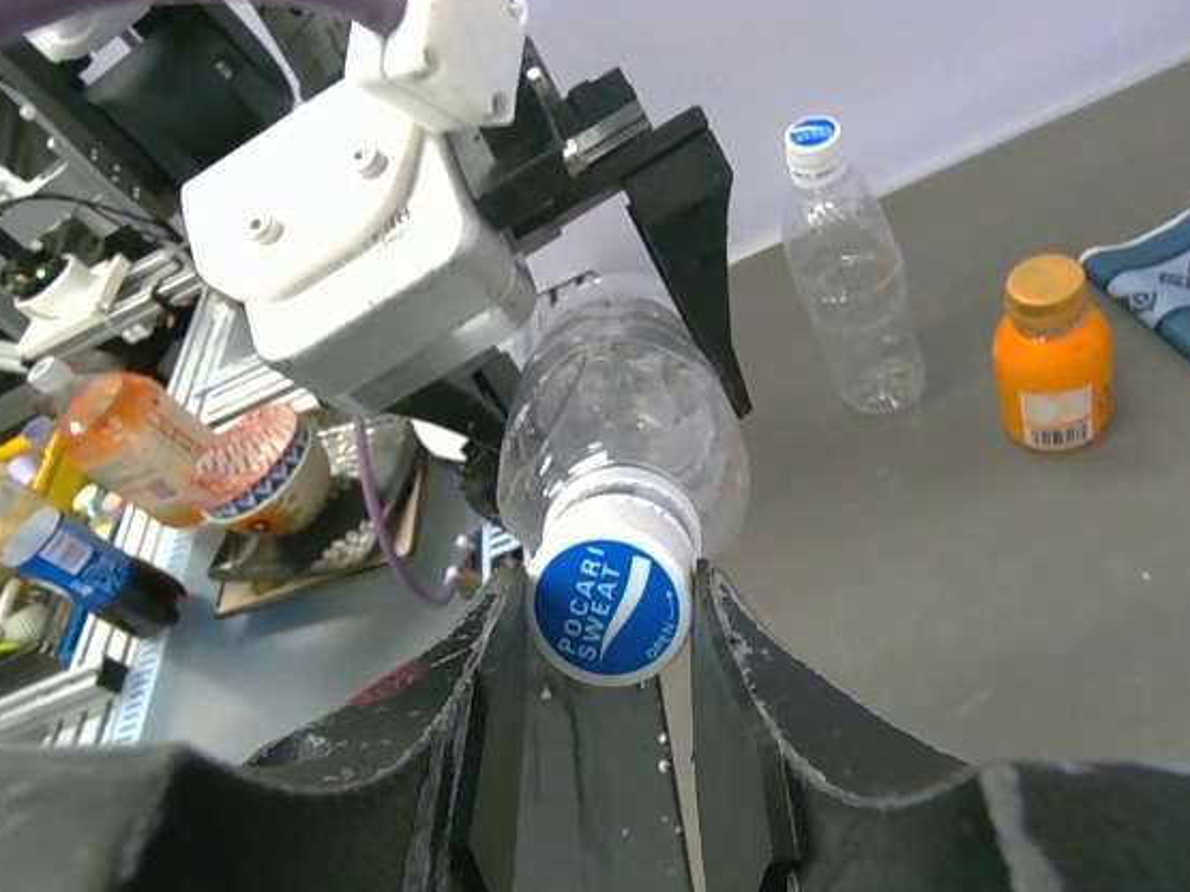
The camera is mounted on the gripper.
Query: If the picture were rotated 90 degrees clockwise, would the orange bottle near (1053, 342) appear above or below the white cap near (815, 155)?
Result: below
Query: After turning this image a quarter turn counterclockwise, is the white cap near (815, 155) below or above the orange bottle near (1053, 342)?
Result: below
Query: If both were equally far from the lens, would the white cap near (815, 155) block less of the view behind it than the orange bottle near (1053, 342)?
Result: yes
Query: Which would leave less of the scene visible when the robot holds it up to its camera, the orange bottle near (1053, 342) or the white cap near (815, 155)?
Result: the orange bottle
